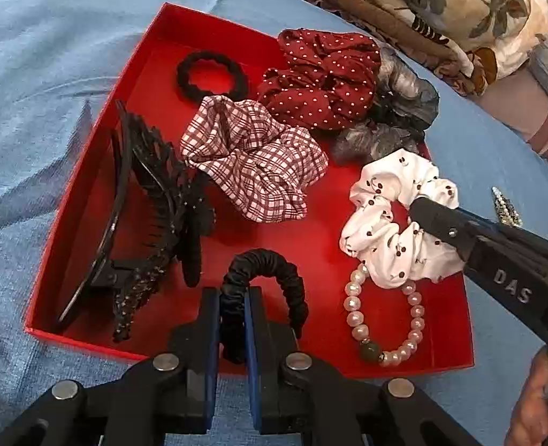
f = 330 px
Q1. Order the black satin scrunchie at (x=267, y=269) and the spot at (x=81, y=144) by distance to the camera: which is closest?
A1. the black satin scrunchie at (x=267, y=269)

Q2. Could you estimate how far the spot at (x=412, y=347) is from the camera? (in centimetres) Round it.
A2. 18 centimetres

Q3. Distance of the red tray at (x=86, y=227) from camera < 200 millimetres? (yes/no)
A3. yes

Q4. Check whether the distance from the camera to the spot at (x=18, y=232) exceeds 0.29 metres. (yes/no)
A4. no

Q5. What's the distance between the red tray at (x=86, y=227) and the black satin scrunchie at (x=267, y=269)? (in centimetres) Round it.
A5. 9 centimetres

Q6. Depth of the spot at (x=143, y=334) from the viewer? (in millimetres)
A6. 129 millimetres

